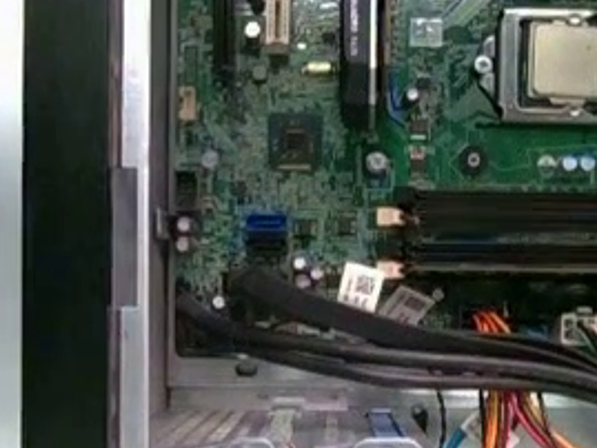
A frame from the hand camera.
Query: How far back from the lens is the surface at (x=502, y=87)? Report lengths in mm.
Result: 349
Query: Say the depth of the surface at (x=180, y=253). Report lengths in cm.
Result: 34.9
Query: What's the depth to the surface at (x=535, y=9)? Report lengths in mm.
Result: 352
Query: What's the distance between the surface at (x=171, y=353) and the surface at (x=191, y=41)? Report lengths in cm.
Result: 12.4
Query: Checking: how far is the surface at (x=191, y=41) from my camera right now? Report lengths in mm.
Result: 358
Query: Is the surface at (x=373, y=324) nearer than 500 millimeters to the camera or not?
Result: yes
